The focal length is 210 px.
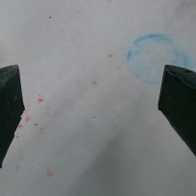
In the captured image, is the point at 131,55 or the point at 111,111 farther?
the point at 131,55

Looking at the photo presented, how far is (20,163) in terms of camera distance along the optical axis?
14.5cm

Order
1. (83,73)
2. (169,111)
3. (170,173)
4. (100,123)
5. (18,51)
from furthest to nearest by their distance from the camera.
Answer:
(18,51), (83,73), (100,123), (170,173), (169,111)

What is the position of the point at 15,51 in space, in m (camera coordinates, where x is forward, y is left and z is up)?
(0.197, 0.081, 0.045)

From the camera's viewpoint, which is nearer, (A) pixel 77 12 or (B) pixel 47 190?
(B) pixel 47 190

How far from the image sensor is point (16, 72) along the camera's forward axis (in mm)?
99

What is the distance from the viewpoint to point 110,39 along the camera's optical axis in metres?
0.187

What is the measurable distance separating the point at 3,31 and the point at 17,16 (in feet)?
0.081

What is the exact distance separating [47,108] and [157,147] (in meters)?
0.085

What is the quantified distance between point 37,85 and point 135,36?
9.5 centimetres

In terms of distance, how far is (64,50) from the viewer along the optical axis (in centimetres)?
18.8

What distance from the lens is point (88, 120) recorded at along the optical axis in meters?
0.154

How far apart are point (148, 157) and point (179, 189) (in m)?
0.024

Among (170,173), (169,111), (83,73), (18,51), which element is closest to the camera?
(169,111)

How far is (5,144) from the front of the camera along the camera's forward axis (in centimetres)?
8.6

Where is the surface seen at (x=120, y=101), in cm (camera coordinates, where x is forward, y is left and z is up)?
(15.7, -1.6, -0.3)

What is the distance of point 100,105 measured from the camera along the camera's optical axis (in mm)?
158

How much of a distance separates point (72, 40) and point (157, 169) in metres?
0.130

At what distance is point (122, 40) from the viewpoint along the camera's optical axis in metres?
0.184

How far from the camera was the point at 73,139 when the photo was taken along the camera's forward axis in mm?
148

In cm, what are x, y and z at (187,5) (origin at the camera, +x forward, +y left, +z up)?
(19.2, -8.0, 8.3)

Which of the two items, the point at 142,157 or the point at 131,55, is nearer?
the point at 142,157

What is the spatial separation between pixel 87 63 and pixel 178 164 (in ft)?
0.333
